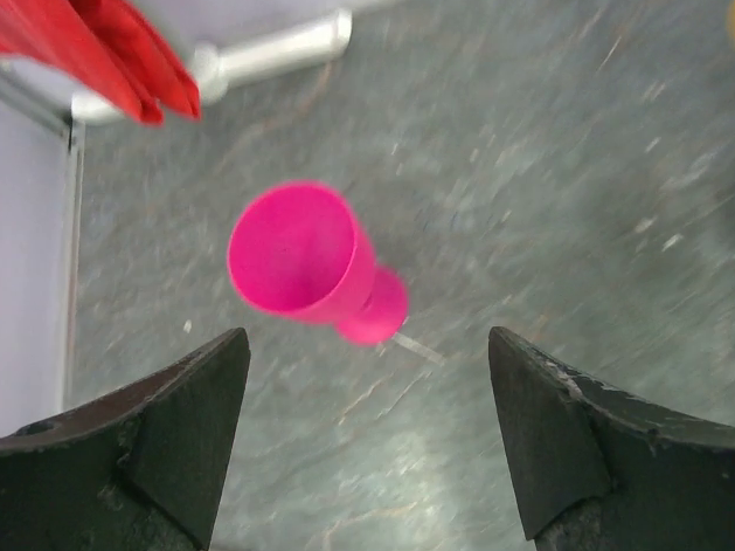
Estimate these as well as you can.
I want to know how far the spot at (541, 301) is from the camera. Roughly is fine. I'd estimate 38 cm.
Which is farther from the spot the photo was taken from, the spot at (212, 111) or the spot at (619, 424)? I think the spot at (212, 111).
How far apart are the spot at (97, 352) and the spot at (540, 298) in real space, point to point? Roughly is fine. Looks like 46 cm.
